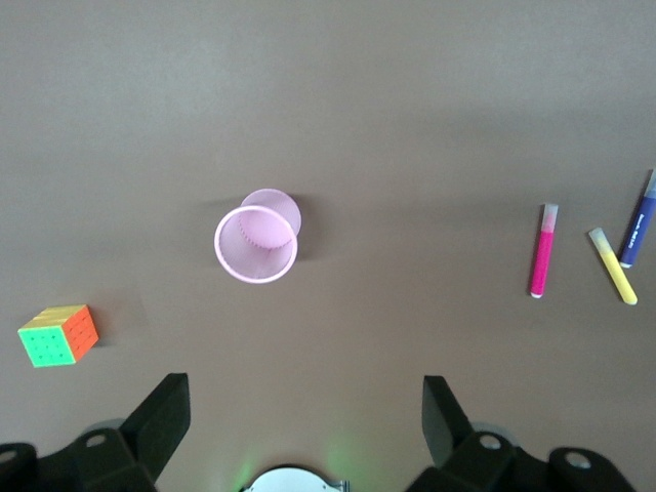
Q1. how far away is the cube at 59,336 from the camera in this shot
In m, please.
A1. 0.520 m

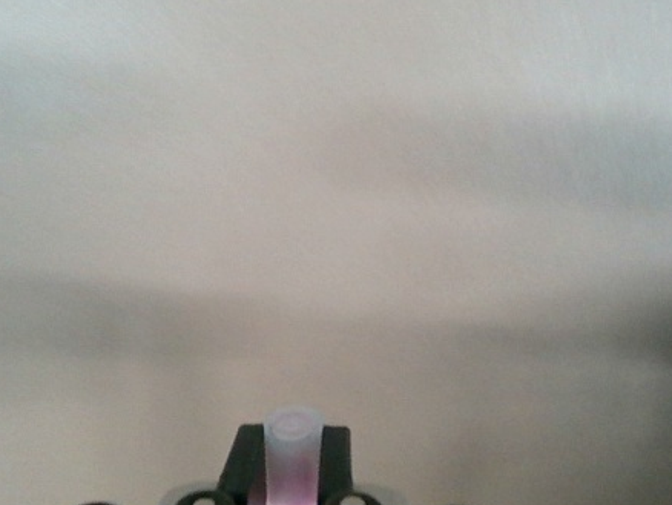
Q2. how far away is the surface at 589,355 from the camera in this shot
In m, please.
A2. 0.264 m

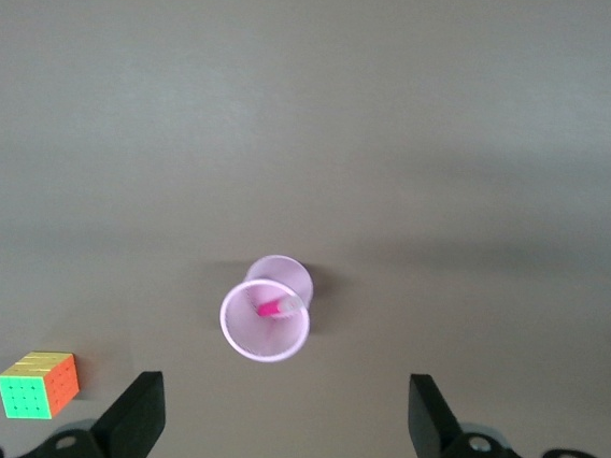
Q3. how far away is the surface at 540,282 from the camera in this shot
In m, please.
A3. 0.481 m

